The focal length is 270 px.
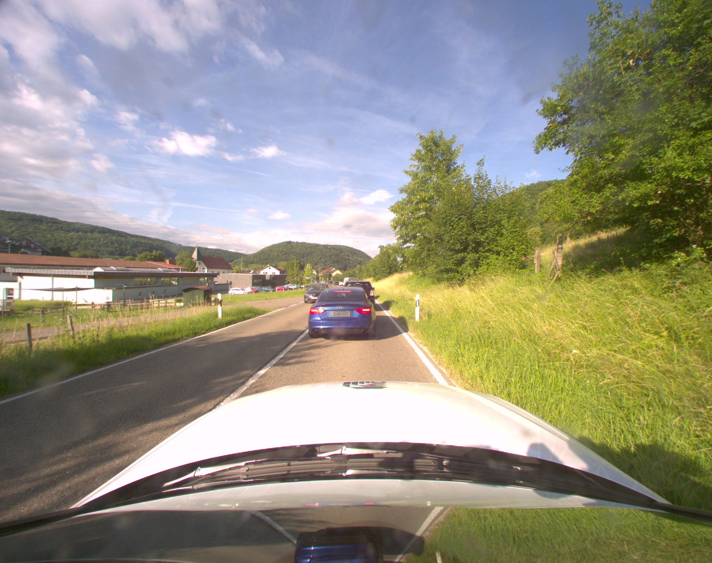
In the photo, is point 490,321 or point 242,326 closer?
point 490,321

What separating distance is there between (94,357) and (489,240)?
55.0 feet

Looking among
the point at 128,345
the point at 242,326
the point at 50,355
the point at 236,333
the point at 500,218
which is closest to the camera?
the point at 50,355

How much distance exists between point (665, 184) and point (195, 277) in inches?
2983

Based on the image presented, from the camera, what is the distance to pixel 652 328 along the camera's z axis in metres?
4.28

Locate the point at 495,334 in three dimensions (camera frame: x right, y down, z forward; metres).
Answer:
(3.11, 1.25, 6.16)

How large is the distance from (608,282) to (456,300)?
4.24 meters

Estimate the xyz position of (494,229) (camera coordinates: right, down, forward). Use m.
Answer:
(8.54, -3.17, 17.03)

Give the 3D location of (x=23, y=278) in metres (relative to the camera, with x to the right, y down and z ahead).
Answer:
(-54.17, -0.21, 42.73)

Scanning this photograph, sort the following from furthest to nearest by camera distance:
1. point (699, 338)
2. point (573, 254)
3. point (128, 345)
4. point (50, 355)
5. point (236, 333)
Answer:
point (573, 254) → point (236, 333) → point (128, 345) → point (50, 355) → point (699, 338)

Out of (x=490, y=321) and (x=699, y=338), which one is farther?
(x=490, y=321)

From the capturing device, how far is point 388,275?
57506mm

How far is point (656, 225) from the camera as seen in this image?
6025 millimetres

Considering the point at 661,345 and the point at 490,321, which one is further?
the point at 490,321

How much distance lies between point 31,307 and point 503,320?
166 feet

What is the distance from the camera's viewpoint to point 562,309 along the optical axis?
542cm

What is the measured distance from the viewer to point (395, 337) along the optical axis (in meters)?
7.30

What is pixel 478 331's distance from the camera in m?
6.43

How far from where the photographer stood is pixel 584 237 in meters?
15.4

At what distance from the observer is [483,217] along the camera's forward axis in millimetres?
15469

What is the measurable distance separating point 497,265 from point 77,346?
16.8 m

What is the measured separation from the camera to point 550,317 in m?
6.06

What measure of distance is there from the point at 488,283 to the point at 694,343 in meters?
8.37
